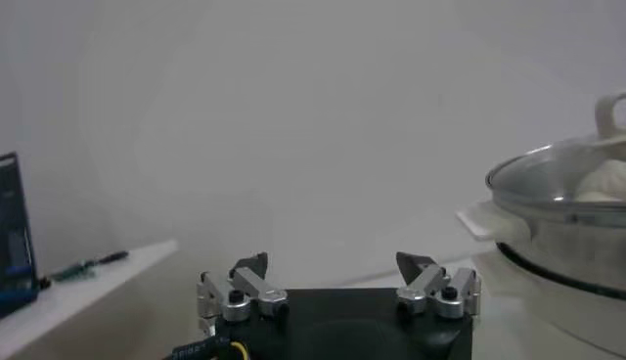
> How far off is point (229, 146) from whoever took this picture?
About 68.4 cm.
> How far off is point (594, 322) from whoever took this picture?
About 25.0 cm.
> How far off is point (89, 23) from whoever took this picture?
About 68.7 cm.
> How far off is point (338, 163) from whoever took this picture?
About 65.9 cm.
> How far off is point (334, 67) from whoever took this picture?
About 63.2 cm.
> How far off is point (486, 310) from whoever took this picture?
About 47.7 cm.
